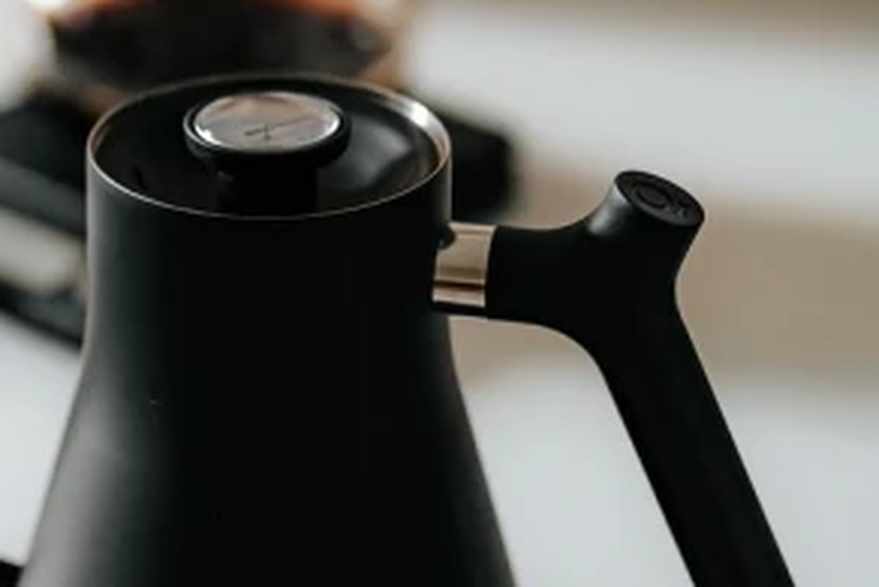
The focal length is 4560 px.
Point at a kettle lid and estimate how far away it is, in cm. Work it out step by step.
Pixel: (269, 145)
Endpoints: (88, 149), (447, 145)
Size in pixels = sqrt((447 - 88)**2 + (149 - 145)**2) = 359 px
True size ~ 7.9 cm
Depth = focal length * true size / size in pixels = 4560 * 7.9 / 359 = 100.3 cm
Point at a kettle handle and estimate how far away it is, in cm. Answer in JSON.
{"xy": [642, 380], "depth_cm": 97.5}
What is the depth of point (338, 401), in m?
0.98
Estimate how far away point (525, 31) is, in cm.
143.5
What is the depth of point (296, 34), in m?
1.32
